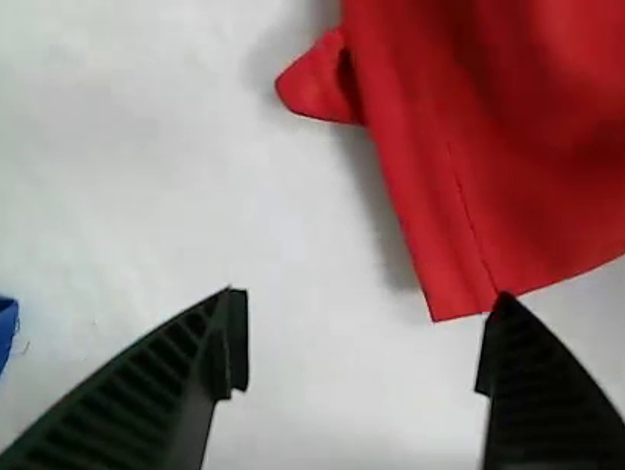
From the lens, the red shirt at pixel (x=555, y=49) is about 17 centimeters away.
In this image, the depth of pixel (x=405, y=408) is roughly 24 centimeters.
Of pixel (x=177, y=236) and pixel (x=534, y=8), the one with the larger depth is pixel (x=177, y=236).
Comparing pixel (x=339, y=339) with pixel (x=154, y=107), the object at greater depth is pixel (x=339, y=339).
